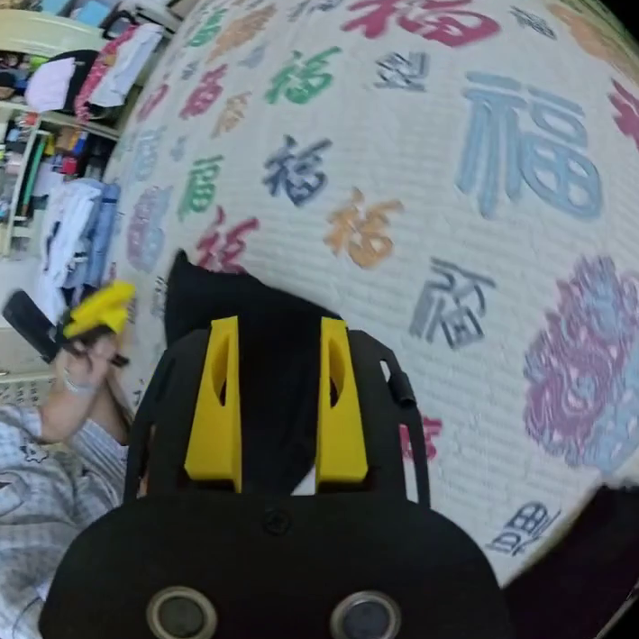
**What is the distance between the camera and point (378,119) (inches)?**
Estimated at 6.9 inches.

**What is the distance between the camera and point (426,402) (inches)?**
Estimated at 6.7 inches.

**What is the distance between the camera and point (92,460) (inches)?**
Estimated at 13.8 inches.

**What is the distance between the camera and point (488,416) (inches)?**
Estimated at 5.9 inches.

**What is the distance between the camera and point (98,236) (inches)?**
Estimated at 16.2 inches.

